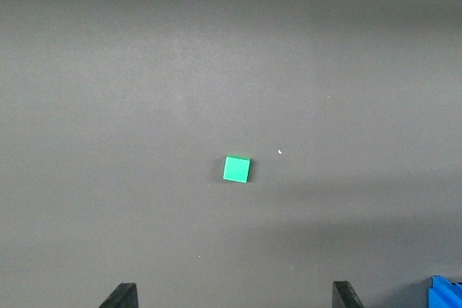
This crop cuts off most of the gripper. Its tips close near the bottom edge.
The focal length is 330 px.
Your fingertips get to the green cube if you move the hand 2.3 centimeters to the left, 4.9 centimeters up and 35.9 centimeters forward.
